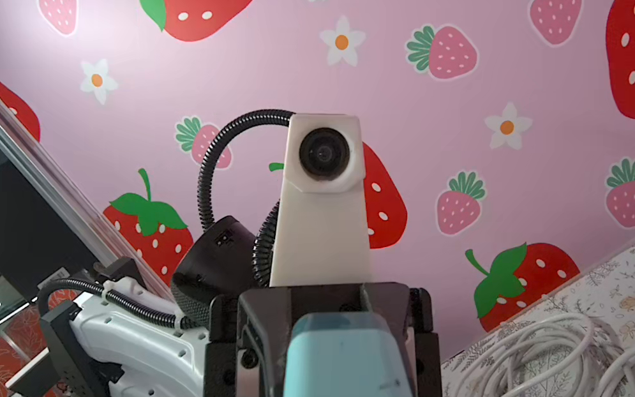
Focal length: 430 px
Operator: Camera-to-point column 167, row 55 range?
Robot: That's 26.0 inches.
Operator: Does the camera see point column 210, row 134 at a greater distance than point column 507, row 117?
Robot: Yes.
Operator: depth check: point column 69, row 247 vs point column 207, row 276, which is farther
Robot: I'd go with point column 69, row 247.
